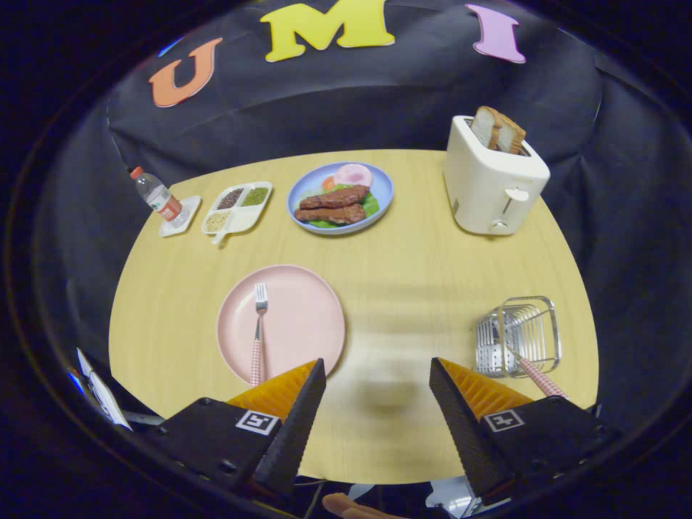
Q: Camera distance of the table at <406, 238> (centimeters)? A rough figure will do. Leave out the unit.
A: 39
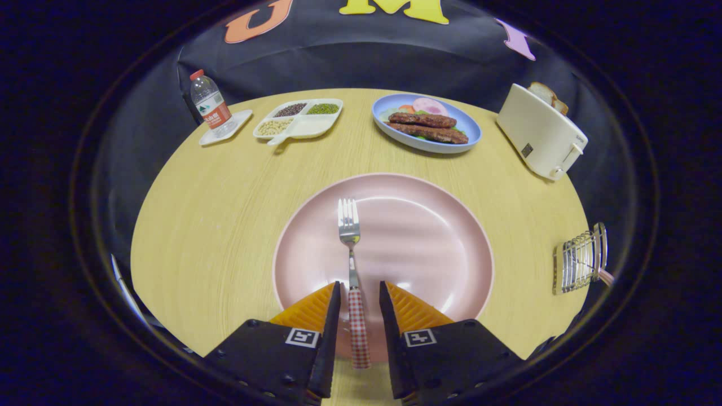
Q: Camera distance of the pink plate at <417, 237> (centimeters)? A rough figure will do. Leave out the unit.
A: 18
